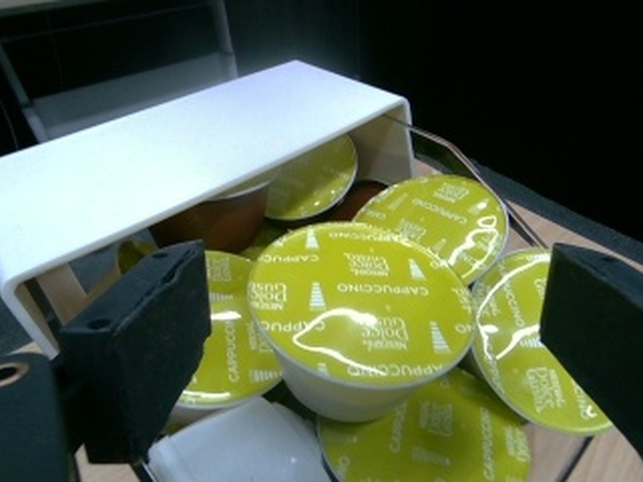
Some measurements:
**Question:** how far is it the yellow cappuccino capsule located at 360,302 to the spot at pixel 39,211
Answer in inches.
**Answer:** about 3.4 inches

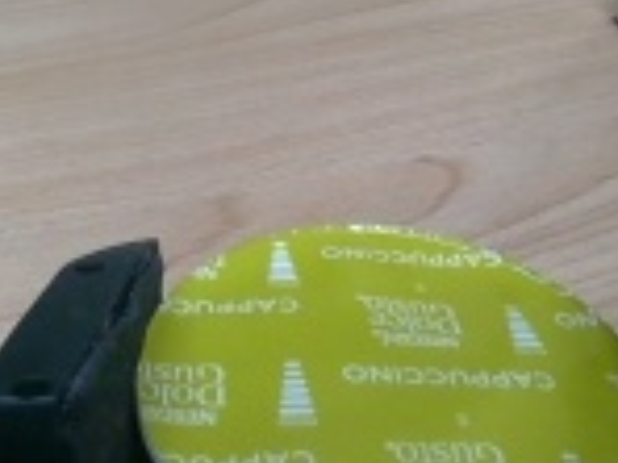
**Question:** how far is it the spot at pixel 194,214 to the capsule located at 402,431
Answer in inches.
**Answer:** about 3.8 inches

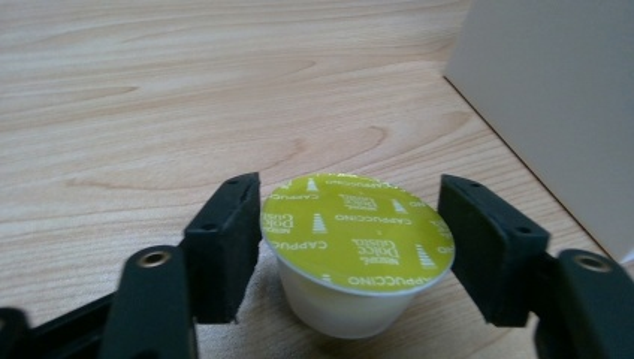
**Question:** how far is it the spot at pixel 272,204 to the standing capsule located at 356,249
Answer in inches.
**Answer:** about 1.0 inches

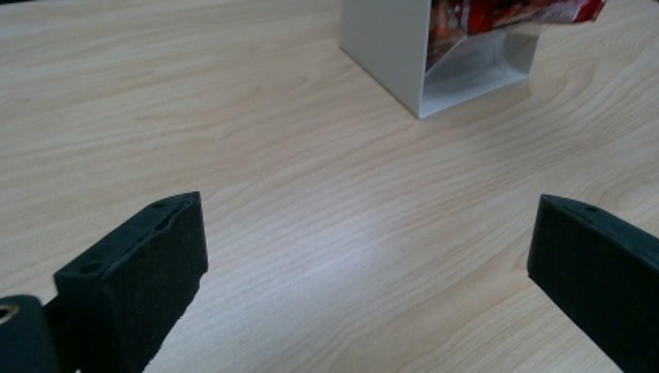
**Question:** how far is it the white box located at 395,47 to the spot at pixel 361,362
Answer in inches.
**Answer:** about 8.9 inches

